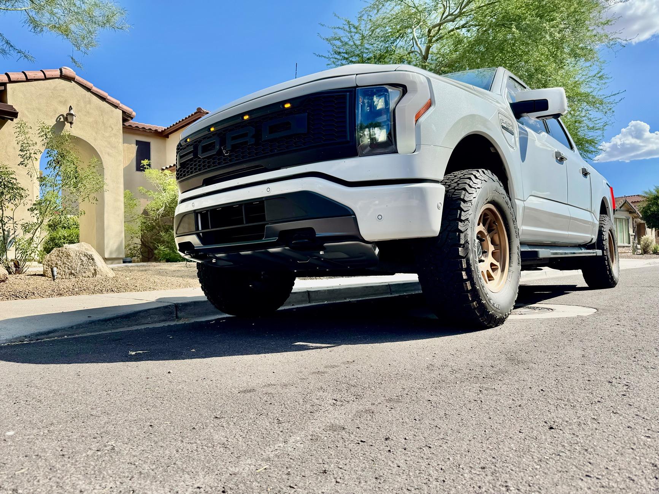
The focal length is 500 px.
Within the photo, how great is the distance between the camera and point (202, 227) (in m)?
3.66

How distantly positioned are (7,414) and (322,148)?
2040mm

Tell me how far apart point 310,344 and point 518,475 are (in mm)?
1988

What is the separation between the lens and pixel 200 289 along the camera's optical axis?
21.7 feet

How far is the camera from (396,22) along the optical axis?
45.6 ft

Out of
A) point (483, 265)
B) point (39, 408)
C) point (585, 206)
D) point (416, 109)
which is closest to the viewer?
point (39, 408)

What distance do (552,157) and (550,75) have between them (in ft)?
29.1

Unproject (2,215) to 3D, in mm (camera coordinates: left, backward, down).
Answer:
(5025, -7734, -483)

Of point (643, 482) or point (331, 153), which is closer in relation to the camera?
point (643, 482)

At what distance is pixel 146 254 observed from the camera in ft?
53.4

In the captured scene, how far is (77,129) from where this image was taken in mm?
12844

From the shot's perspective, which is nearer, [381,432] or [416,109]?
[381,432]

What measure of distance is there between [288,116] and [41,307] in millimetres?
3619

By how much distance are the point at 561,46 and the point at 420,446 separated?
1345 centimetres

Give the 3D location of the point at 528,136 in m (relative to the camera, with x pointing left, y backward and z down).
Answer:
(-1.71, -4.32, -0.95)

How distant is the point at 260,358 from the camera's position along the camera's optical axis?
2.90 meters

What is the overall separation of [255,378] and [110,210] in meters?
12.3

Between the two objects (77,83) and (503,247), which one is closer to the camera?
(503,247)

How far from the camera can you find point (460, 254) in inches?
121

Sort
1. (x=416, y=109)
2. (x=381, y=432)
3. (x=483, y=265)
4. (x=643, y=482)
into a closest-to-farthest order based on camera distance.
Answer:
(x=643, y=482) → (x=381, y=432) → (x=416, y=109) → (x=483, y=265)

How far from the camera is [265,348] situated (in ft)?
10.4

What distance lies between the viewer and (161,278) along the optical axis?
27.0ft

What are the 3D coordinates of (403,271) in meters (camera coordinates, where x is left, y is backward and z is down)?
(-0.50, -3.36, 0.16)
